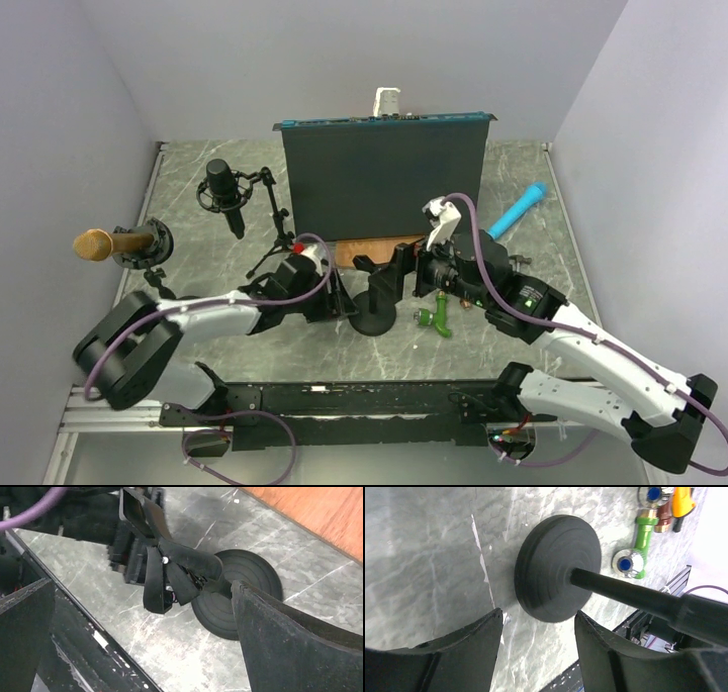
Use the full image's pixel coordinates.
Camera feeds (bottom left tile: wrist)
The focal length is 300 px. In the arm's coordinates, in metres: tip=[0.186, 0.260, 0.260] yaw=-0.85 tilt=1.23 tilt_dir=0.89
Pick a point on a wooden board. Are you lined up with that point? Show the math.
Wooden board: pixel (339, 509)
Spot straight below the gripper: (240, 621)
Offset right in the picture: about 0.122 m
Offset up in the picture: about 0.115 m
Picture right, in the arm's axes = (cos(yaw), sin(yaw)) = (cos(-0.85), sin(-0.85)) = (0.660, -0.751)
Picture up, in the arm's axes = (-sin(yaw), cos(yaw)) = (0.751, 0.660)
Move = offset right * picture right + offset up * picture up = 0.122 * (0.660, -0.751) + 0.115 * (0.751, 0.660) = (0.167, -0.016) m
Target = tip + move = (0.186, 0.260) + (0.167, -0.016) = (0.353, 0.244) m
Distance to move = sqrt(0.167^2 + (-0.016)^2) = 0.168 m
Lined up (within 0.02 m)? 0.168 >= 0.02, so no
